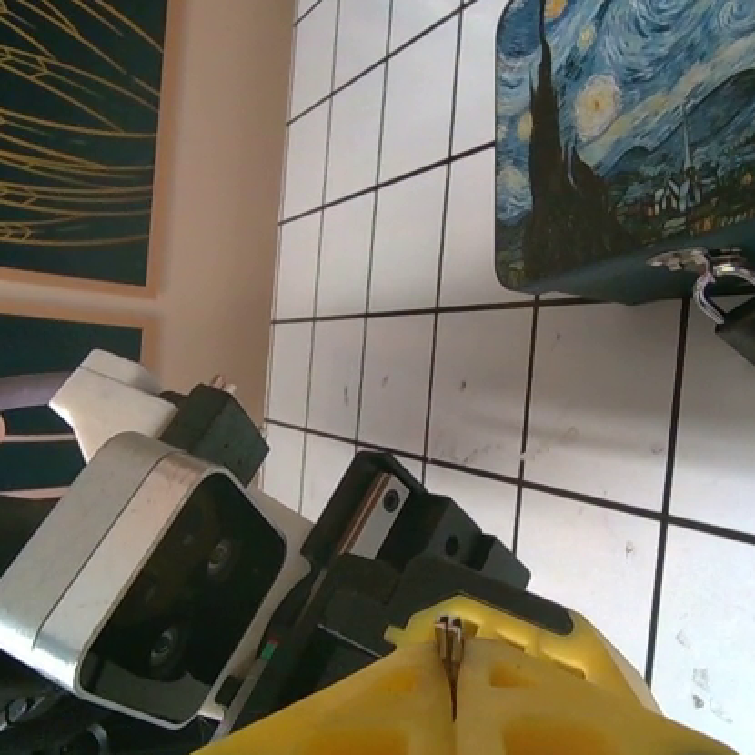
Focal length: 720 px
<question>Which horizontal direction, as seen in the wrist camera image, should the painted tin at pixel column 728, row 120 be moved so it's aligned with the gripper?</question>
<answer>left</answer>
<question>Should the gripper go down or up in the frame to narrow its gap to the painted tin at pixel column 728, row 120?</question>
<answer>up</answer>
